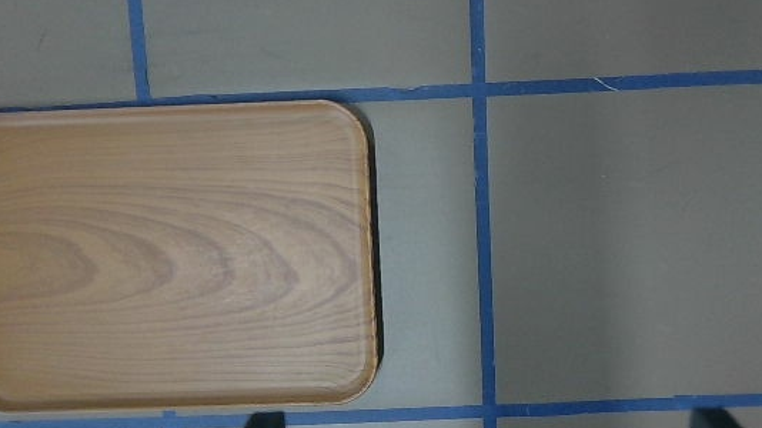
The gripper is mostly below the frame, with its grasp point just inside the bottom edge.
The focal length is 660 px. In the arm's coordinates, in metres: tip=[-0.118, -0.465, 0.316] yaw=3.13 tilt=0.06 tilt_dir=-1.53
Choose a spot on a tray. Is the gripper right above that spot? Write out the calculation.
Tray: at (173, 257)
Where the gripper would land: (454, 244)
Error right in the image ~ -0.209 m
Error up in the image ~ -0.005 m
Image right, in the arm's axes = (cos(yaw), sin(yaw)) = (cos(3.13), sin(3.13)) = (-1.000, 0.012)
Image up, in the arm's axes = (-sin(yaw), cos(yaw)) = (-0.012, -1.000)
Move = error right * image right + error up * image up = -0.209 * (-1.000, 0.012) + (-0.005) * (-0.012, -1.000) = (0.209, 0.002) m
Target = tip + move = (-0.118, -0.465) + (0.209, 0.002) = (0.091, -0.463) m
Distance to move = sqrt(0.209**2 + 0.002**2) = 0.209 m
Lined up (within 0.02 m)? 0.209 >= 0.02, so no
